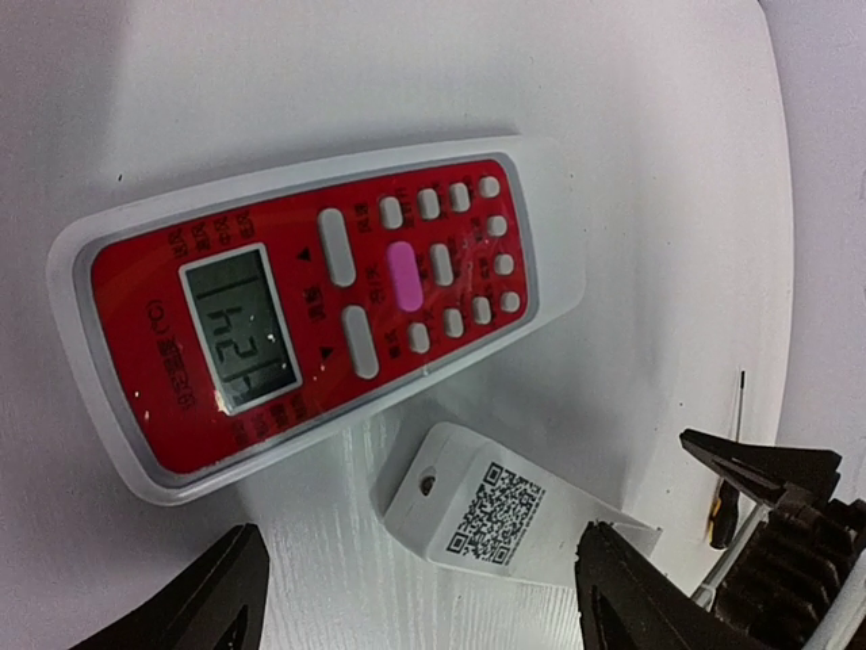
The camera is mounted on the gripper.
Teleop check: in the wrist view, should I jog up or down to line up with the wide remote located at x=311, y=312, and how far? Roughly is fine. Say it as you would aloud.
Five centimetres up.
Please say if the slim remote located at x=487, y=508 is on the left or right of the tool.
Right.
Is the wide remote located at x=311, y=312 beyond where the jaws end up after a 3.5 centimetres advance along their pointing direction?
No.
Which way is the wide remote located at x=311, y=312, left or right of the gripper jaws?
Left.
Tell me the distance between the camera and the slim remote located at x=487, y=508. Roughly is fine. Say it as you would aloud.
Eleven centimetres.
